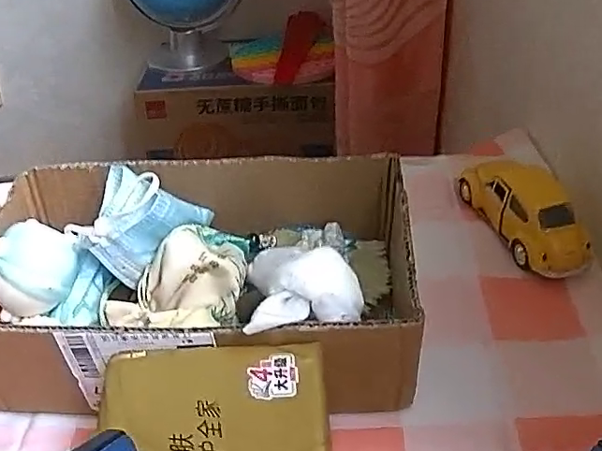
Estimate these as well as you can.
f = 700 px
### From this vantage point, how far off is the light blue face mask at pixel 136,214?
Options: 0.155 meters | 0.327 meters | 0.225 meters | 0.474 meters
0.327 meters

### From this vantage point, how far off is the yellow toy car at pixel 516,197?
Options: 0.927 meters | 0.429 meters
0.429 meters

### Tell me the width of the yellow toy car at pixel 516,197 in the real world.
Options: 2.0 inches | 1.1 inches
2.0 inches

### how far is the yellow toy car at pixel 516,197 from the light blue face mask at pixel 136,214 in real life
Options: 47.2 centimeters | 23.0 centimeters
23.0 centimeters

